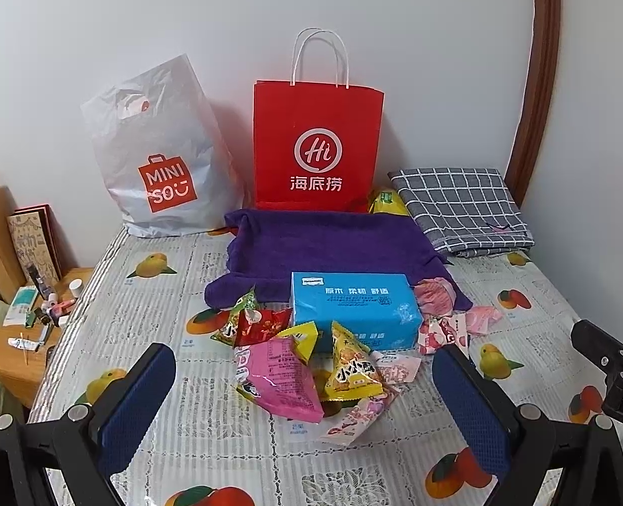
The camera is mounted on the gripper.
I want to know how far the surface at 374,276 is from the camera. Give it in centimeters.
I'd say 39.5 cm.
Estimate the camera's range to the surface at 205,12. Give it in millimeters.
424 mm.
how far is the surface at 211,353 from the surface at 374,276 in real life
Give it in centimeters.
Somewhere around 22.7 cm.
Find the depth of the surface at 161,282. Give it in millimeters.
435 mm from the camera.
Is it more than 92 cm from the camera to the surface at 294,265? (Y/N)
N
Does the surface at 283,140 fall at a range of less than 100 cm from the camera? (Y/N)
Y
